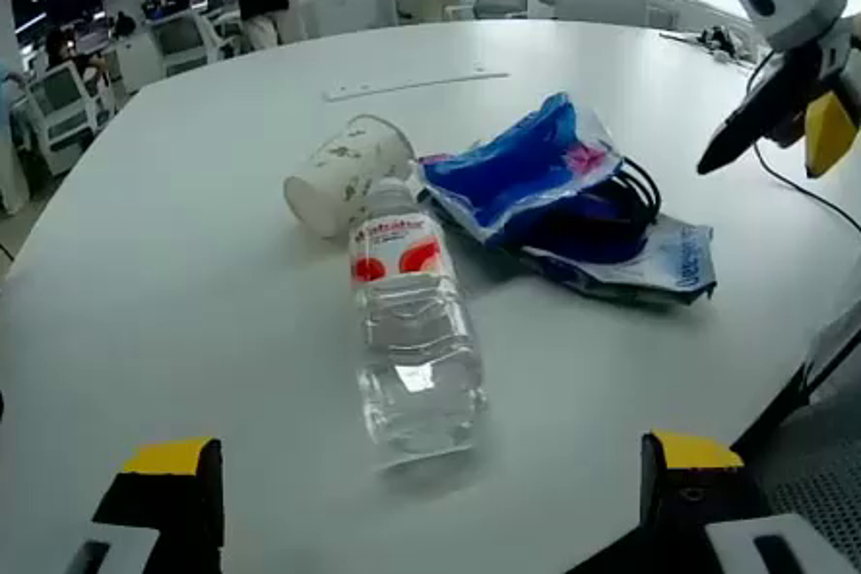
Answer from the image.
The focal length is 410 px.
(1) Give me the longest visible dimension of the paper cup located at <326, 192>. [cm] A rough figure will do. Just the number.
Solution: 10
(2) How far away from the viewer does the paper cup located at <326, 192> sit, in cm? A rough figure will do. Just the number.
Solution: 26
